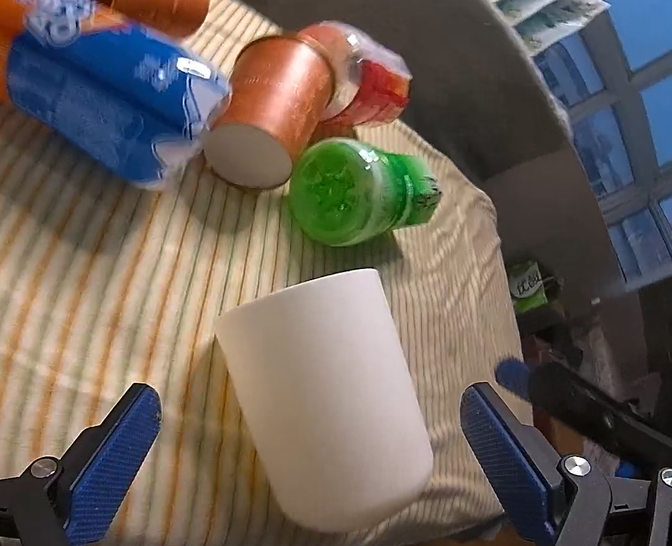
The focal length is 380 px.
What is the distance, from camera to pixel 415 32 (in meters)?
0.391

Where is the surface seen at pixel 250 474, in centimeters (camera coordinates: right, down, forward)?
(-3.7, 9.0, 15.2)

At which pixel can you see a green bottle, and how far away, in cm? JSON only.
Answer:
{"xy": [357, 192], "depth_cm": 21.0}

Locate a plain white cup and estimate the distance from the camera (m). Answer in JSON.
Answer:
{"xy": [322, 400], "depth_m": 0.123}

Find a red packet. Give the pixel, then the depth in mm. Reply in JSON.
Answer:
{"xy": [369, 83], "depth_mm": 250}

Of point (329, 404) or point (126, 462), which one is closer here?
point (126, 462)

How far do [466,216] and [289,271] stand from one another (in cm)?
31.8

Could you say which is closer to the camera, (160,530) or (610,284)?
(160,530)

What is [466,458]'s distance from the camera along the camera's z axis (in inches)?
10.89

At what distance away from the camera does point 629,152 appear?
4.434 ft

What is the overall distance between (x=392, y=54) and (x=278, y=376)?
0.292 metres

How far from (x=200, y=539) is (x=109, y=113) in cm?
17.5

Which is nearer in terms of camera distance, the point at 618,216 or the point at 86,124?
the point at 86,124

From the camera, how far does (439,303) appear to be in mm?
330

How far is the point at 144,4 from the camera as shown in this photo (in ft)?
0.490

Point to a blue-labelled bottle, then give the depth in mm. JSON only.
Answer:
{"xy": [101, 89], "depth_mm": 113}

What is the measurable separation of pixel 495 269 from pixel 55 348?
0.484m

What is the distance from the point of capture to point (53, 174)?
5.26 inches

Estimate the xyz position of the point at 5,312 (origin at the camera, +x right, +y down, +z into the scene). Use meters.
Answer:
(-0.121, 0.014, 0.102)

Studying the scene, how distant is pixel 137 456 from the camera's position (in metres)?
0.090

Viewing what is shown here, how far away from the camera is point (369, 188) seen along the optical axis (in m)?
0.206
